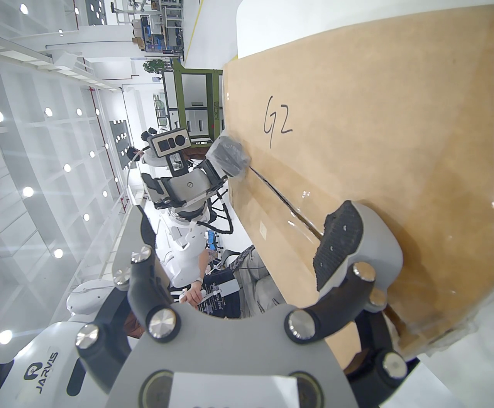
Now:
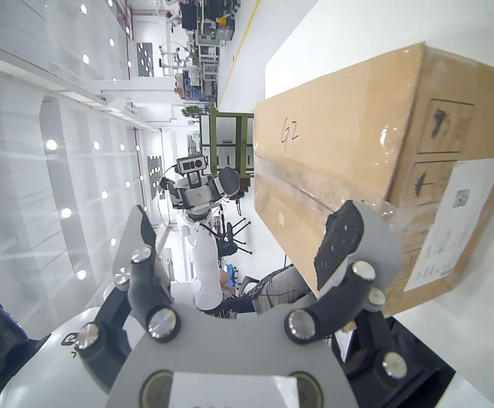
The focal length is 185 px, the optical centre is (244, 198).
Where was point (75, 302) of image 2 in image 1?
[57, 281]
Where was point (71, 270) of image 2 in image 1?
[46, 250]
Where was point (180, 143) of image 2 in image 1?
[145, 104]
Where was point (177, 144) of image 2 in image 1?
[142, 105]
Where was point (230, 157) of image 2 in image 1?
[202, 122]
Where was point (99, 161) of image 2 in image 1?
[55, 130]
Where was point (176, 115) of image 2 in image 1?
[138, 71]
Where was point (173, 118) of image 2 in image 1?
[134, 74]
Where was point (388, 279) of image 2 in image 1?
on the gripper
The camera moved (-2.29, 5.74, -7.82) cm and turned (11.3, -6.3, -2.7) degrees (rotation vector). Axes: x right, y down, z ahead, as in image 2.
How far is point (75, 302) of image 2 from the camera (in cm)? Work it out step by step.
Match in image 1: (57, 281)
Lens distortion: too large to triangulate
Depth by eye ≈ 395.3 cm
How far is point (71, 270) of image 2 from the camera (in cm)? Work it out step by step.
Match in image 1: (46, 250)
Lens distortion: too large to triangulate
Depth by eye ≈ 410.5 cm
